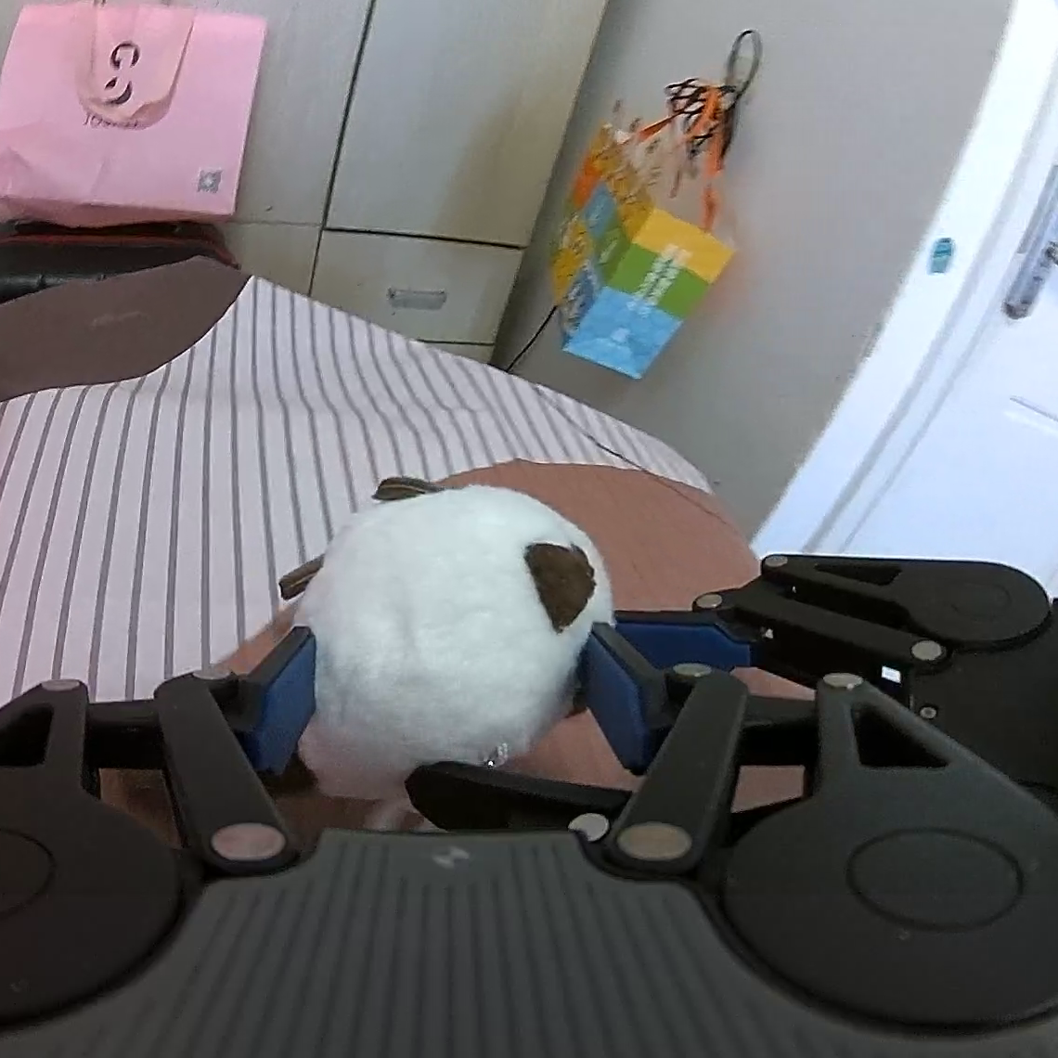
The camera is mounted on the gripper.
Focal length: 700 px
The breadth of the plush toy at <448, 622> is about 6cm.
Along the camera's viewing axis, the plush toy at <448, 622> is 13cm out.
